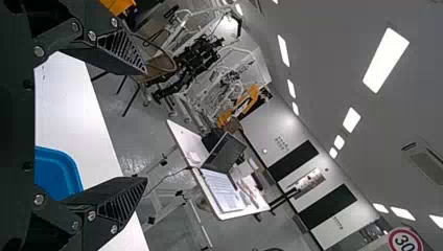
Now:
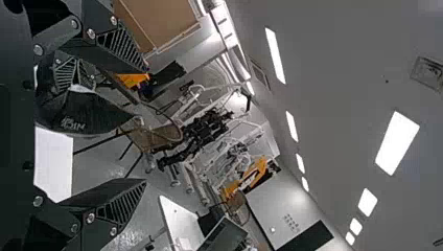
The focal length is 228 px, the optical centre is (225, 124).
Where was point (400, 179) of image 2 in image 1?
[383, 96]
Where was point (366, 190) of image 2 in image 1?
[351, 109]
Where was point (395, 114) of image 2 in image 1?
[387, 31]
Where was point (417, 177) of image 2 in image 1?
[398, 93]
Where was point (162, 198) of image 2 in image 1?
[168, 121]
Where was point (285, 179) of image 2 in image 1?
[277, 105]
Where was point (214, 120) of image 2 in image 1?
[205, 48]
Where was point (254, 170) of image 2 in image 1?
[246, 98]
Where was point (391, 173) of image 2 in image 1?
[376, 90]
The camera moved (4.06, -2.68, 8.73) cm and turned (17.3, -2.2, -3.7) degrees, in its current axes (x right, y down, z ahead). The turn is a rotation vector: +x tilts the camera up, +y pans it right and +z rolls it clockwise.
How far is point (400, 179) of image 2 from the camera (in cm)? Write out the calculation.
Match in image 1: (383, 96)
Lens distortion: small
With the camera's turn undone = (383, 96) rotated by (-17.3, 2.2, 3.7) degrees = (398, 177)
Disparity in x = 398 - 400 = -2 px, too small to triangulate
Depth by eye ~ 305.1 cm
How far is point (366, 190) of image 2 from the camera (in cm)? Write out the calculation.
Match in image 1: (351, 109)
Lens distortion: small
With the camera's turn undone = (351, 109) rotated by (-17.3, 2.2, 3.7) degrees = (366, 188)
Disparity in y = 188 - 190 = -2 px, too small to triangulate
Depth by eye ~ 418.2 cm
